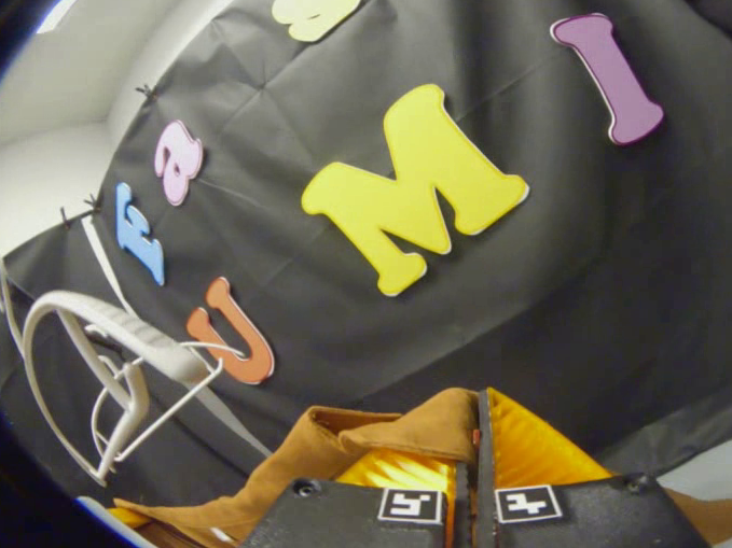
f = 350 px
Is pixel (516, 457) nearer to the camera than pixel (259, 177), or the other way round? It looks like pixel (516, 457) is nearer.
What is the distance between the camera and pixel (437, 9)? That's 0.455 m.
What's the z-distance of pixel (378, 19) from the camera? The depth is 0.513 m.
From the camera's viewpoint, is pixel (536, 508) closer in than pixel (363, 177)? yes
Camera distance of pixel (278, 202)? The depth is 0.686 m.
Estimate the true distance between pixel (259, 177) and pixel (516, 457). approx 0.733 m
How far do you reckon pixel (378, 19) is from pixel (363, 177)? About 0.381 m.
